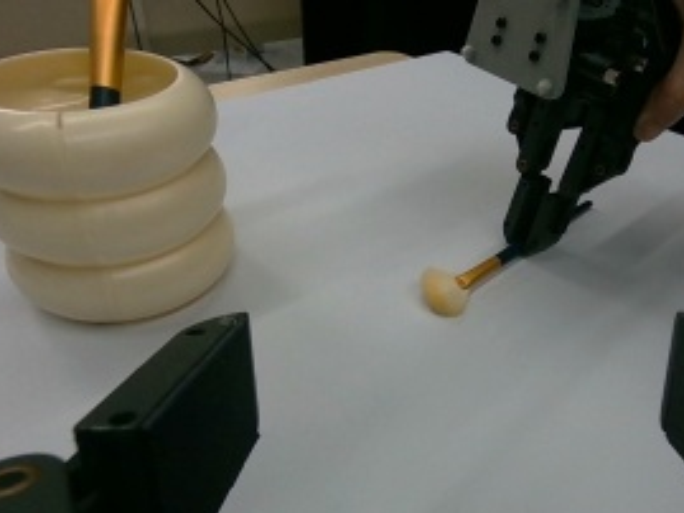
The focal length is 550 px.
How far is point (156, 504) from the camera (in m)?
0.07
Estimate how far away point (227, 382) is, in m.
0.09
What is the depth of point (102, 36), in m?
0.24
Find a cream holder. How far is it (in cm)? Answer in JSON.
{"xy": [100, 181], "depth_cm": 20.8}
